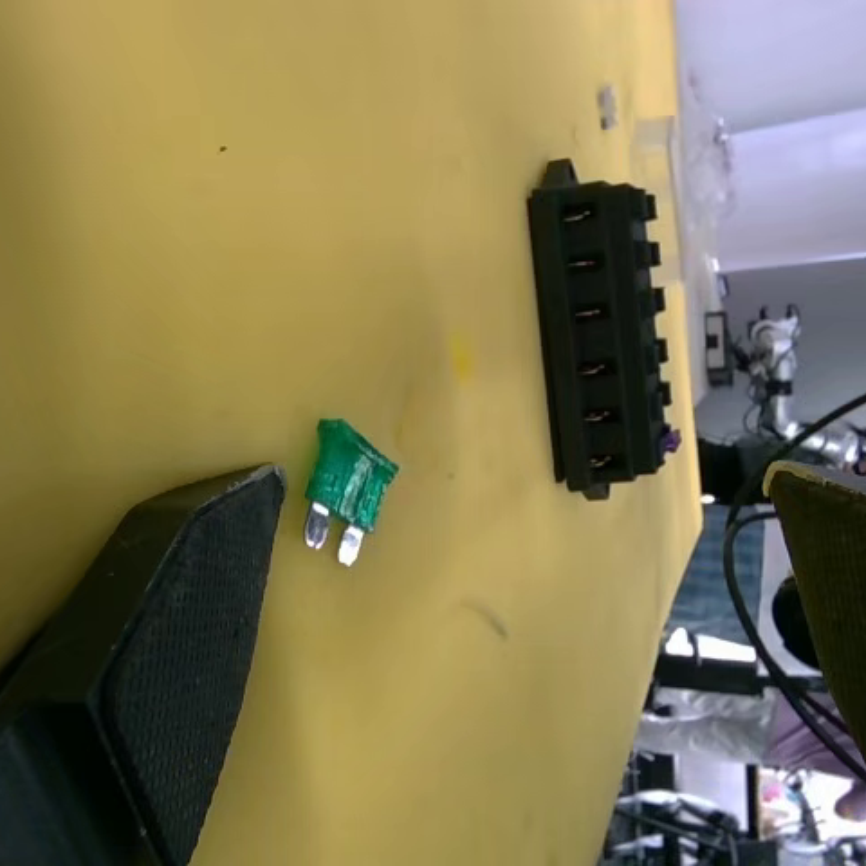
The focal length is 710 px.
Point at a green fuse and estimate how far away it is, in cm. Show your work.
Position in the image: (345, 488)
Edge pixels: (316, 547), (362, 437)
Size in the image = sqrt((362 - 316)^2 + (547 - 437)^2) = 119 px
Physical size: about 1.9 cm
Distance from the camera = focal length * physical size / size in the image = 710 * 1.9 / 119 = 11.3 cm
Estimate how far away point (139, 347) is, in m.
0.08
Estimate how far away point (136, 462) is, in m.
0.08
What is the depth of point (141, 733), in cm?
6.1
